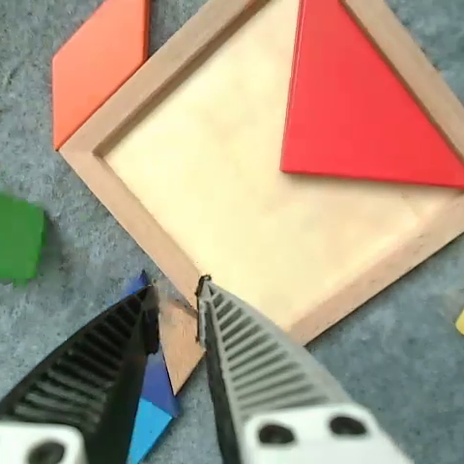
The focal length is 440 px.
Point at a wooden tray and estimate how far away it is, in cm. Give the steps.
Location: (179, 152)
Edges: (183, 28), (387, 286)
Apparent span = sqrt((387 - 183)^2 + (286 - 28)^2) = 329 px
Physical span: about 12.3 cm
Depth = focal length * physical span / apparent span = 440 * 12.3 / 329 = 16.4 cm
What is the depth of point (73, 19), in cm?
16.9
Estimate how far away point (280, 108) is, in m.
0.165
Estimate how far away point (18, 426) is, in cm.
7.5
